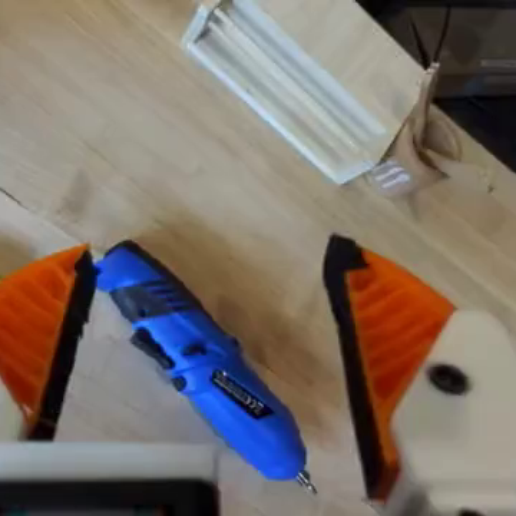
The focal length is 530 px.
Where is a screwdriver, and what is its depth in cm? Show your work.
Pixel: (197, 360)
Opposite edges: (185, 395), (238, 346)
Size in pixels = √((238 - 185)² + (395 - 346)²) = 72 px
Physical size ≈ 4.6 cm
Depth = focal length · physical size / size in pixels = 530 · 4.6 / 72 = 33.9 cm
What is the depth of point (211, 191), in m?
0.436
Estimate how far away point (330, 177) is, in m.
0.479
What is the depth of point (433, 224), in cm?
50.6
